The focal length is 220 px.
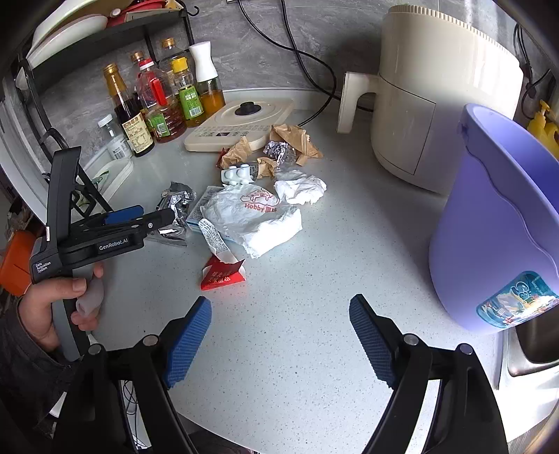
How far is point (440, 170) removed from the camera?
8.34 inches

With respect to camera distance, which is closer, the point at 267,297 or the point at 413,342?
the point at 413,342

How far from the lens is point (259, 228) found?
188 mm

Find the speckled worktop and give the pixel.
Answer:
(314, 349)

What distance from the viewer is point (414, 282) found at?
0.617 feet

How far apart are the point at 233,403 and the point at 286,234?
0.166m

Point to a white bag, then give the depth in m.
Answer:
(255, 216), 0.217 m

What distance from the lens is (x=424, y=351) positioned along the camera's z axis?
0.193 ft

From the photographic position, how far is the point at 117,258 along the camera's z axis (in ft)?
0.793

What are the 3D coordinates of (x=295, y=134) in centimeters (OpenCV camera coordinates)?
(2.1, -13.8, 25.6)

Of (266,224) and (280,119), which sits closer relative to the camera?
(266,224)

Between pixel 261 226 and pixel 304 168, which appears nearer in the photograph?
pixel 261 226

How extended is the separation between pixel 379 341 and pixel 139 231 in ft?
0.606

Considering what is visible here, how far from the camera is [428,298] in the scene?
0.578 feet

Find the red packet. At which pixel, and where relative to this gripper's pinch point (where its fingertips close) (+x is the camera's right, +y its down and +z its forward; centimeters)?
(221, 275), offset (-5.6, -0.2, 6.7)

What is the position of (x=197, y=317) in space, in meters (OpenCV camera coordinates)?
(-0.039, 0.037, 0.093)

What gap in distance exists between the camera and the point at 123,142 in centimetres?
37.1

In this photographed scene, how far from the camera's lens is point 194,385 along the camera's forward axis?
0.152 metres

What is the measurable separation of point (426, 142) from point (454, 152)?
0.136 feet

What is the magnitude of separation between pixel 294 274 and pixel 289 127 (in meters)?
0.201

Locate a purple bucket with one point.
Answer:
[496,223]
